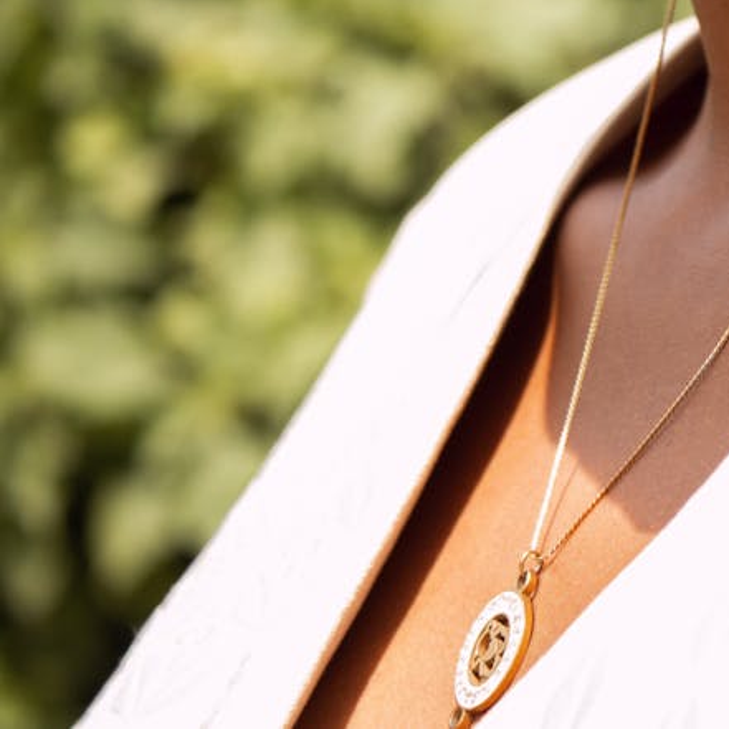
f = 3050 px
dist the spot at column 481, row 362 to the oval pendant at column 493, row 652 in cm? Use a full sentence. The direct distance between the spot at column 481, row 362 and the oval pendant at column 493, row 652 works out to 7.8cm.
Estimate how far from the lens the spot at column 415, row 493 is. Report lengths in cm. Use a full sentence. The spot at column 415, row 493 appears at a camera distance of 56.4cm.
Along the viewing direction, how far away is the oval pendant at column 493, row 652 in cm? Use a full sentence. From where the picture was taken, the oval pendant at column 493, row 652 is about 51.9cm away.
